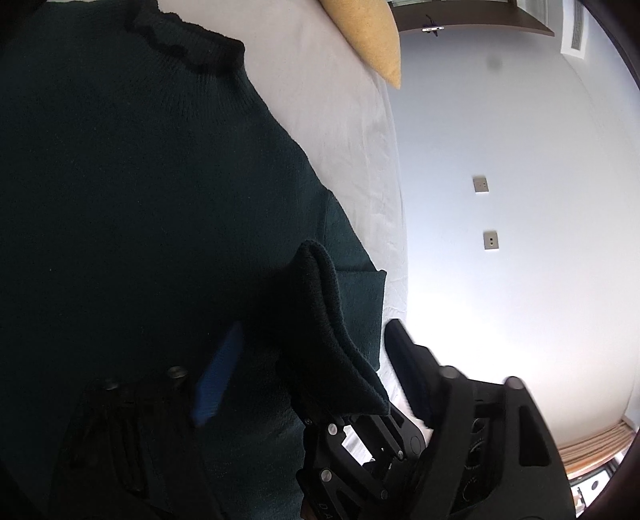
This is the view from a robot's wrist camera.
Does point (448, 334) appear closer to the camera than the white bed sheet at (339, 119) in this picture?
no
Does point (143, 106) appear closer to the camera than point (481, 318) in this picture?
yes
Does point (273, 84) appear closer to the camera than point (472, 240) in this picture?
yes
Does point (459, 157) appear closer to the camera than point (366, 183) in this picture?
no
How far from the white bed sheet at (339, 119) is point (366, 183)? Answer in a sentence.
From point (366, 183) to the white bed sheet at (339, 119) it is 0.151 m.
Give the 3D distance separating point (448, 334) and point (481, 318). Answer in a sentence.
Taking depth into account, point (448, 334) and point (481, 318) are 0.257 m apart.
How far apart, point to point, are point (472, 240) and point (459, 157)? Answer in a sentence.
As the crow flies, point (472, 240) to point (459, 157) is 0.579 m.
